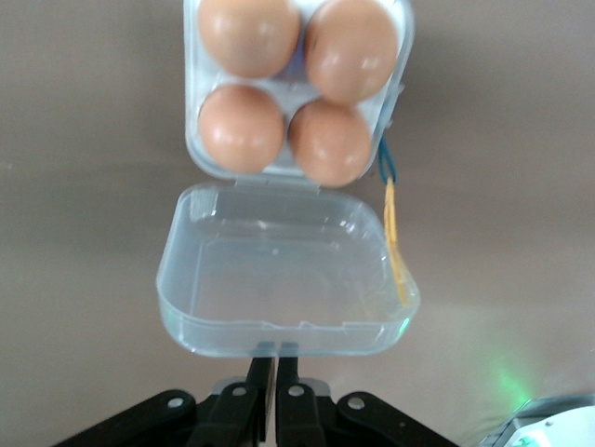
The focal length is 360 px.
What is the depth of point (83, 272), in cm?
26.9
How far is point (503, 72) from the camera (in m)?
0.22
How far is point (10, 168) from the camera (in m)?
0.21
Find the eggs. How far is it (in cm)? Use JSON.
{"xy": [243, 126], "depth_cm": 16.1}
